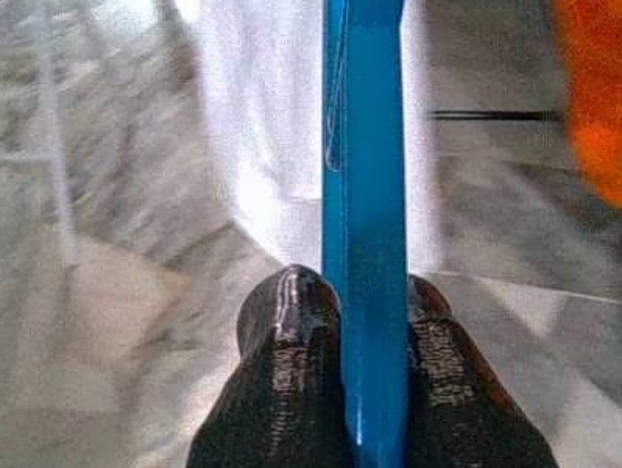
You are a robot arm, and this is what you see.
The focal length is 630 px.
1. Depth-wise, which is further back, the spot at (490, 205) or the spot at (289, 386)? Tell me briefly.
The farther one is the spot at (490, 205).
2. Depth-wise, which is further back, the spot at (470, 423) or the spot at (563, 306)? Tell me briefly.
The farther one is the spot at (563, 306).
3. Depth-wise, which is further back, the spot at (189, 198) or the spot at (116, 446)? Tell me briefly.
The farther one is the spot at (189, 198).
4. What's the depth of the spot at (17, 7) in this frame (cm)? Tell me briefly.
88.6 centimetres.
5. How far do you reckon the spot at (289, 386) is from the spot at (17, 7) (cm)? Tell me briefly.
The distance is about 97.8 centimetres.
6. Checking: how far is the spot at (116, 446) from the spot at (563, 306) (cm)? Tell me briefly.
Around 64.4 centimetres.
